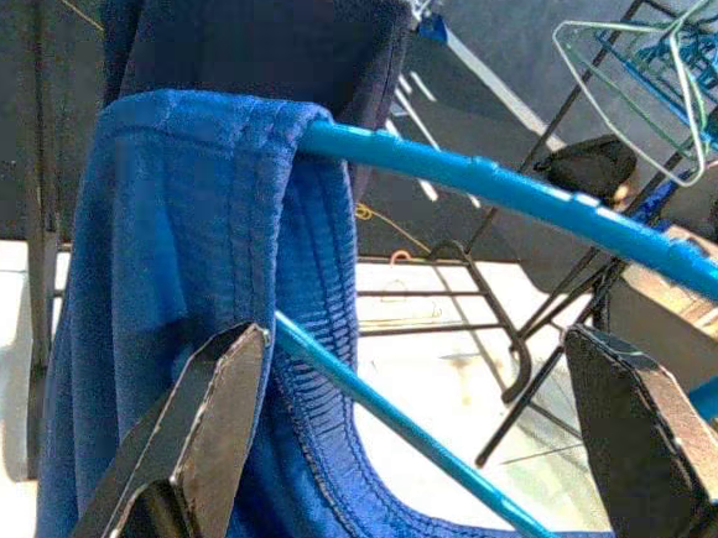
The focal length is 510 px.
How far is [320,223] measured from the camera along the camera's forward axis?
0.366 ft

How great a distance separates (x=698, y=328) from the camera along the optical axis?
1.016m

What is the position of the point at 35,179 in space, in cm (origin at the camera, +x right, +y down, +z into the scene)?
(-34.1, -9.4, 54.1)

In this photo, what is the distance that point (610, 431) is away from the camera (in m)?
0.086

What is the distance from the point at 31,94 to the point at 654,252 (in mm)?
560

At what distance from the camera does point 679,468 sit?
0.067 meters

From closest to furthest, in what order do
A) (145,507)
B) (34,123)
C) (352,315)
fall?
1. (145,507)
2. (352,315)
3. (34,123)

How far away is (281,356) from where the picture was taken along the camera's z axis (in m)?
0.124

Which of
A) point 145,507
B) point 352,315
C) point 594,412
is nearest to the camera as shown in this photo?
point 145,507

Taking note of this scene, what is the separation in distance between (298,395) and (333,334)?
1.8 cm

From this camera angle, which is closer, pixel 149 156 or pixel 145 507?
pixel 145 507

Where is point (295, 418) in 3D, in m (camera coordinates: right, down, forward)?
(-0.016, 0.039, 0.130)

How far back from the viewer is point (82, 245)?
0.122m

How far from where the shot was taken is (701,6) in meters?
0.679

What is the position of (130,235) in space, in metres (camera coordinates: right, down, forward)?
(-0.050, -0.007, 0.111)

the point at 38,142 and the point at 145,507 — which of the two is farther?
the point at 38,142

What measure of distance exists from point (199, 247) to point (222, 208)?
12mm

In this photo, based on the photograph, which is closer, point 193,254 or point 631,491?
point 631,491

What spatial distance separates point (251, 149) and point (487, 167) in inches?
1.71

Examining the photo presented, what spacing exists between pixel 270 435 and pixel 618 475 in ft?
0.270

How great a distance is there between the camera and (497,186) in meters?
0.085

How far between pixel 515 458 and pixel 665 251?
106.0 centimetres

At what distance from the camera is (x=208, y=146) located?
0.099m
